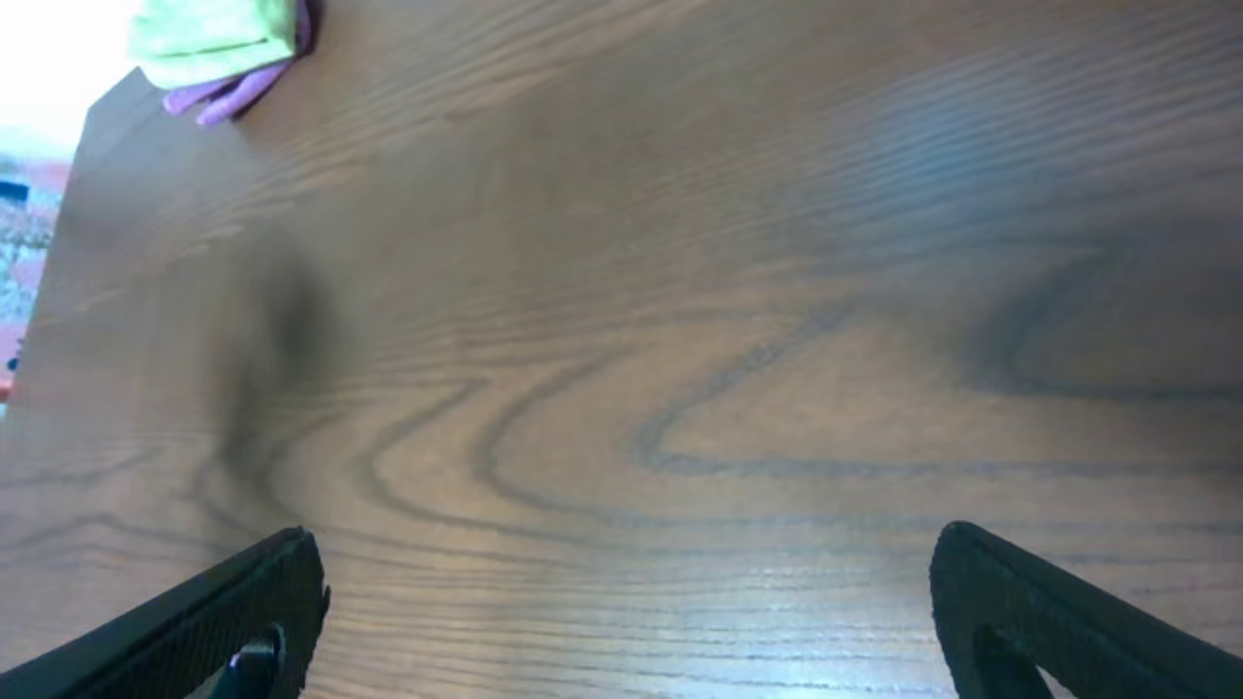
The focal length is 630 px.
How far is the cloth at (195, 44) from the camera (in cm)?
50.0
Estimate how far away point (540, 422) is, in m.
0.31
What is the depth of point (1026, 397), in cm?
20.7
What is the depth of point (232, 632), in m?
0.08
